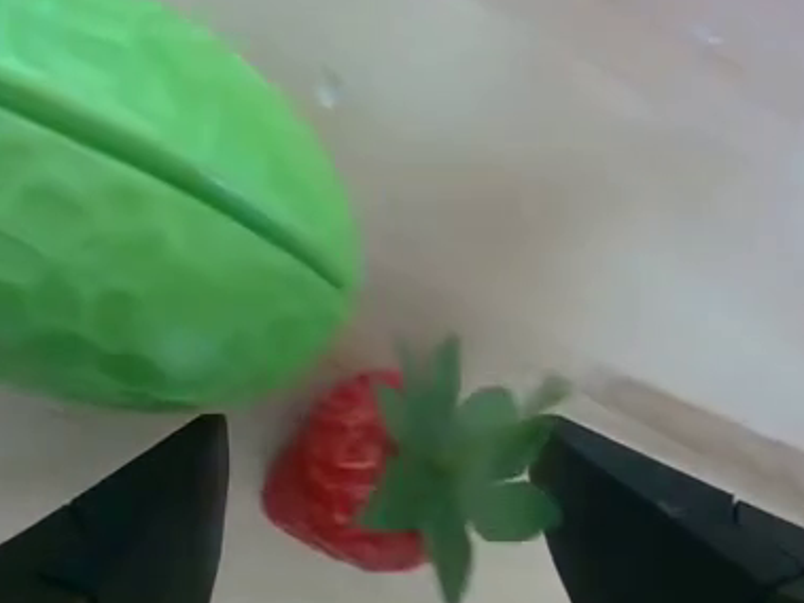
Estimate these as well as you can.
The horizontal direction the small strawberry at pixel 387,476 must move in the image to reach the bright green fruit at pixel 60,215 is left.
Judged by distance to the camera, the small strawberry at pixel 387,476 versus the bright green fruit at pixel 60,215 is farther.
Looking at the image, the bright green fruit at pixel 60,215 is positioned relative to the small strawberry at pixel 387,476 in this vertical direction: up.
